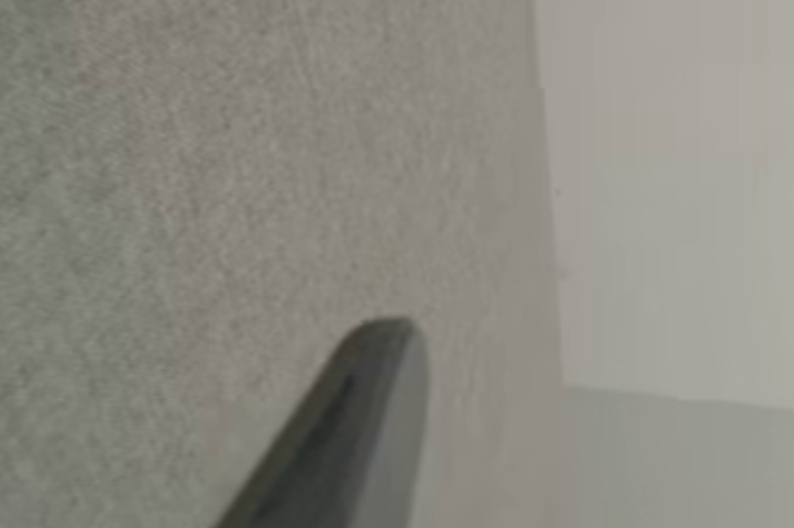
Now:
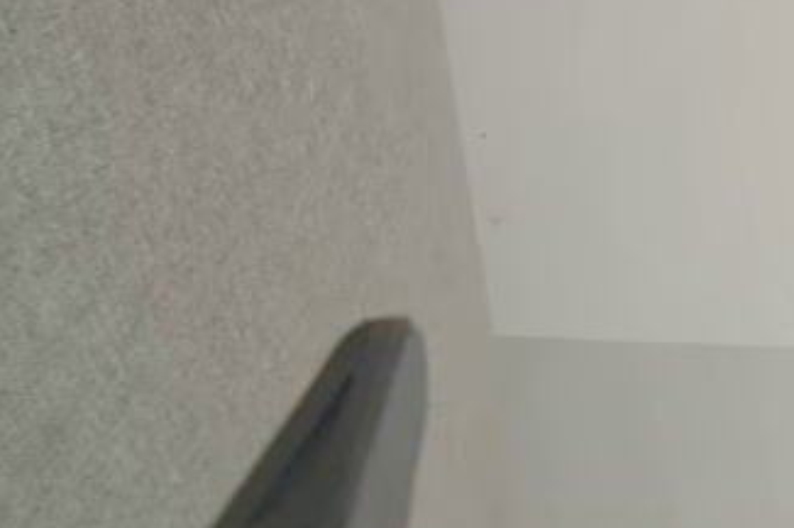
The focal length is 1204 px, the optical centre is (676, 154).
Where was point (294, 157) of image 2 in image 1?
[420, 232]
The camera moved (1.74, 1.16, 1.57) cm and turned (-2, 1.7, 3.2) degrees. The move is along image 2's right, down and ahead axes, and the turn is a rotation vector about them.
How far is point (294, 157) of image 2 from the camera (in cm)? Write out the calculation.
In image 1: (420, 232)
Lens distortion: small
Without the rotation = (420, 232) rotated by (2, -1.7, -3.2) degrees = (387, 206)
Disparity in x = 387 - 294 = 93 px
Pixels from centre = 387 - 676 = -289 px
Depth = (focal length * move right - pixels from centre * move ahead) / disparity = (1204 * 1.74 - (-289) * 1.57) / 93 = (2094.96 - (-453.73)) / 93 = 2548.69 / 93 = 27.4 cm
